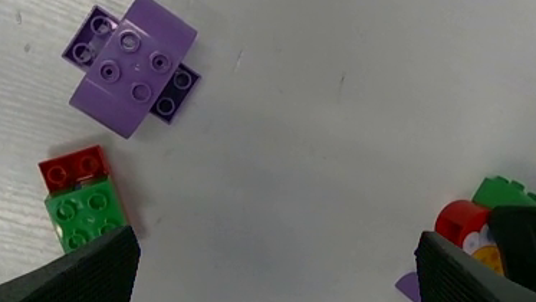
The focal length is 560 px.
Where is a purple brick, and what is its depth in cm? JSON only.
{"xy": [186, 79], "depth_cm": 30.1}
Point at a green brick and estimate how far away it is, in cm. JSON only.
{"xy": [86, 213], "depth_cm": 27.9}
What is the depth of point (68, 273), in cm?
10.7
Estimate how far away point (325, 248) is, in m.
0.359
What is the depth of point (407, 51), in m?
0.350
